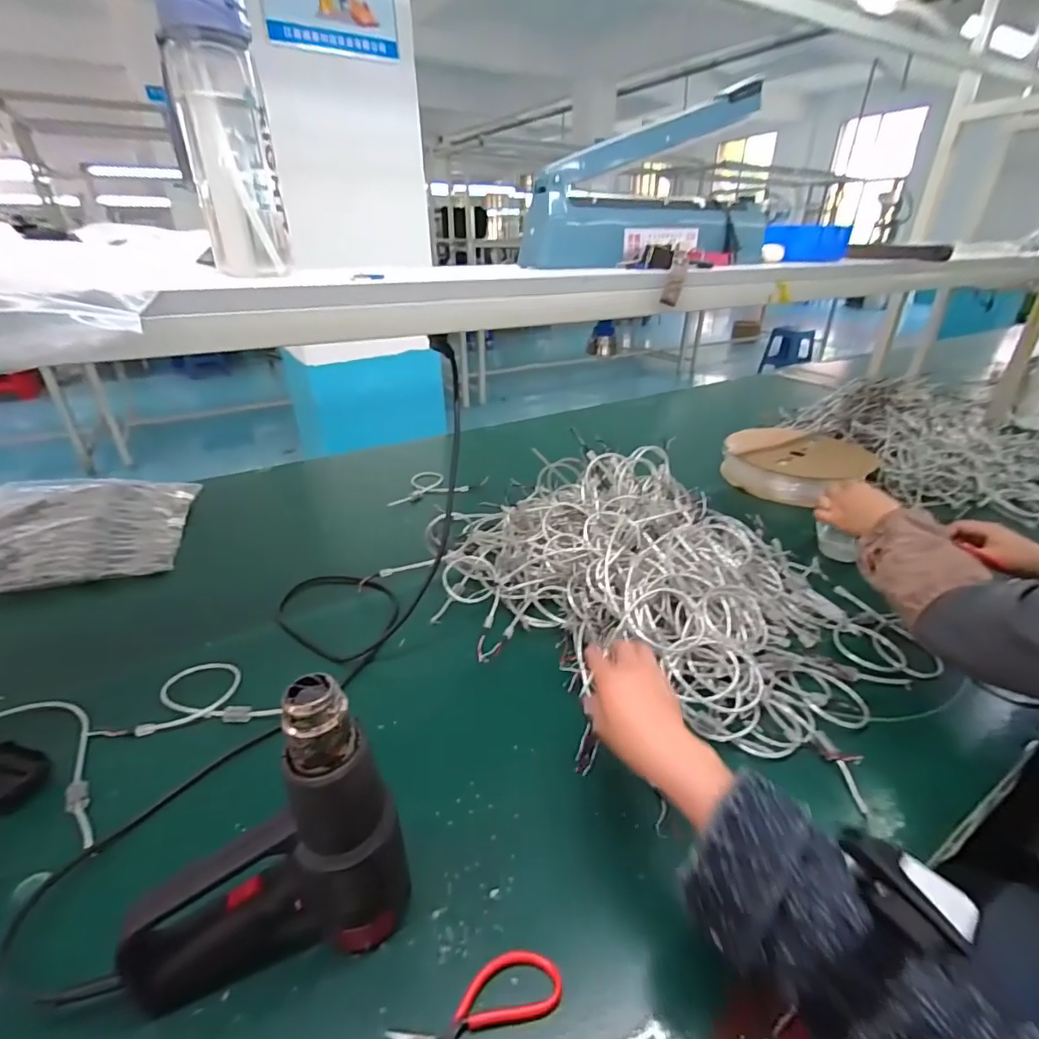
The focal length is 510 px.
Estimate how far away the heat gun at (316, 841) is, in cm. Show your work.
Edge pixels: (347, 698), (133, 999)
Actual span ≈ 24.6 cm
Apparent span = √((347 − 133)² + (999 − 698)²) = 369 px
Distance = focal length × actual span / apparent span = 510 × 24.6 / 369 = 34.0 cm
